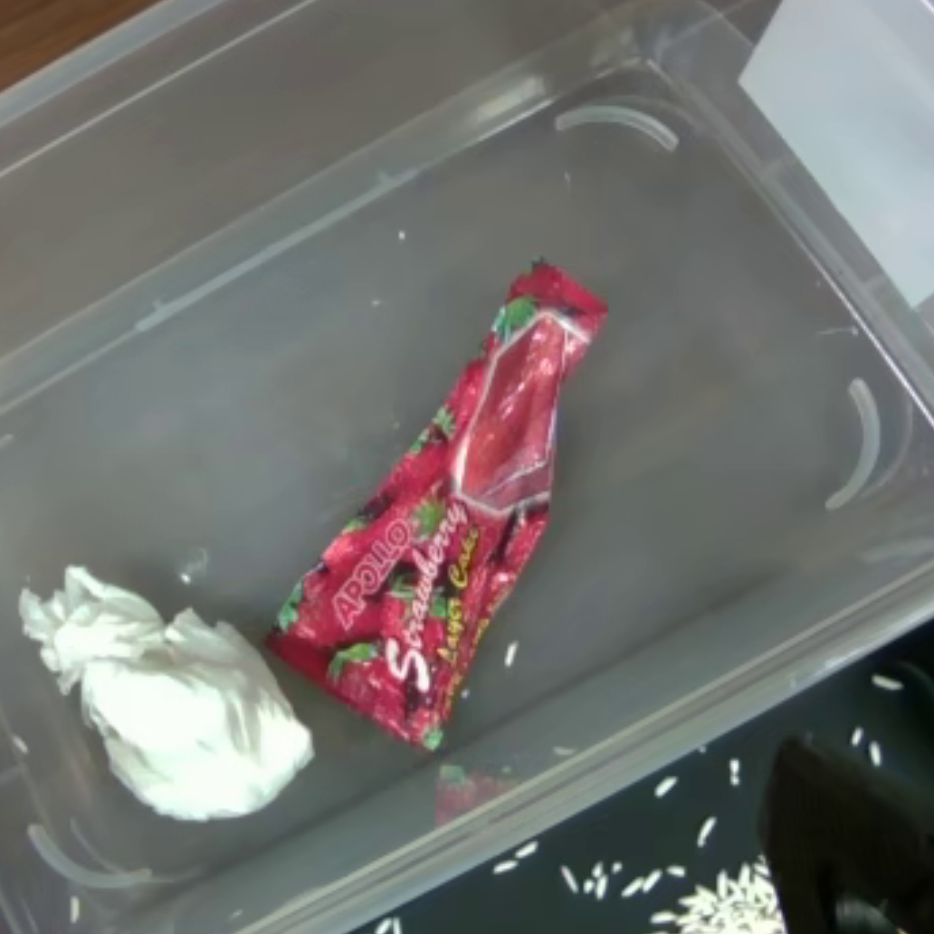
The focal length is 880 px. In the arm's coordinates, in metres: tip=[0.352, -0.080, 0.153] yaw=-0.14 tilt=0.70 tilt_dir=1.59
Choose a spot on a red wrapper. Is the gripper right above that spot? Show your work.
Red wrapper: pixel (386, 614)
Where the gripper would land: (414, 724)
Offset right in the image ≈ -0.007 m
Offset up in the image ≈ 0.028 m
Image right, in the arm's axes = (cos(yaw), sin(yaw)) = (cos(-0.14), sin(-0.14)) = (0.990, -0.140)
Image up, in the arm's axes = (-sin(yaw), cos(yaw)) = (0.140, 0.990)
Move = offset right × image right + offset up × image up = -0.007 × (0.990, -0.140) + 0.028 × (0.140, 0.990) = (-0.003, 0.029) m
Goal = tip + move = (0.352, -0.080) + (-0.003, 0.029) = (0.349, -0.051) m
Distance to move = √((-0.003)² + 0.029²) = 0.029 m
Lined up (within 0.02 m)? 0.029 ≥ 0.02, so no
